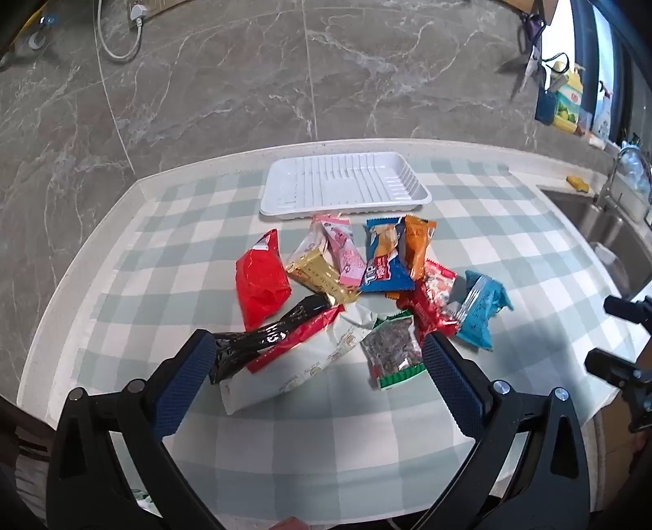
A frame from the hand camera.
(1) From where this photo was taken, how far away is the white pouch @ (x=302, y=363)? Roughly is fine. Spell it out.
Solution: twenty-five centimetres
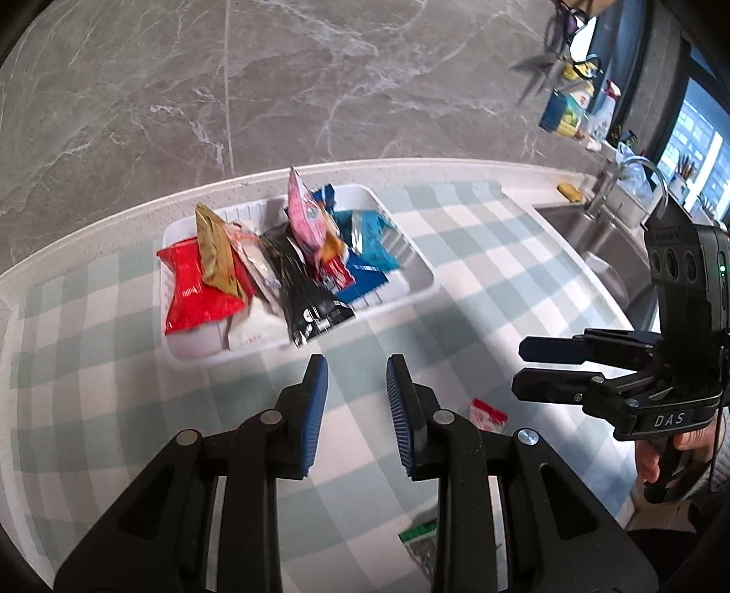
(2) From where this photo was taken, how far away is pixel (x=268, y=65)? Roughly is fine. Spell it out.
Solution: twenty-five centimetres
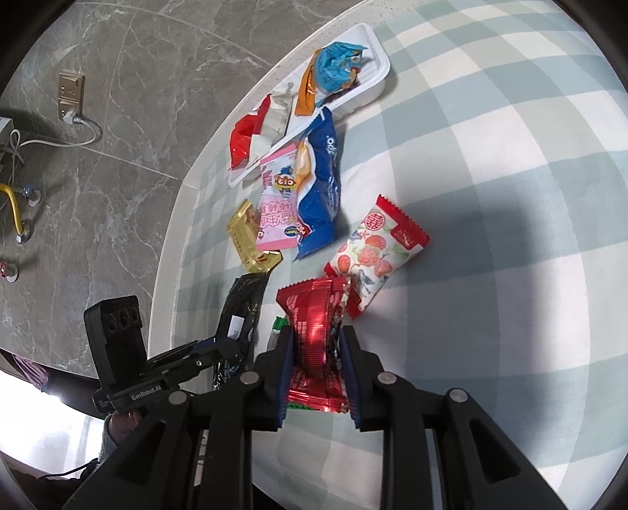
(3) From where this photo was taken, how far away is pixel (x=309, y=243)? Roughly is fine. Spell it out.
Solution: eighteen centimetres
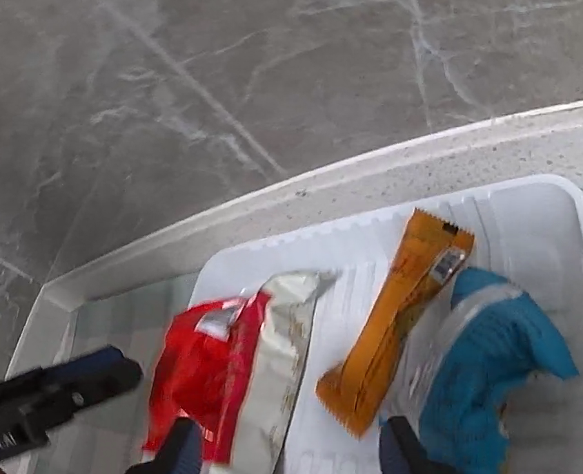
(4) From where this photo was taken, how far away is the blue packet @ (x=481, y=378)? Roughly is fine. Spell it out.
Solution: fourteen centimetres
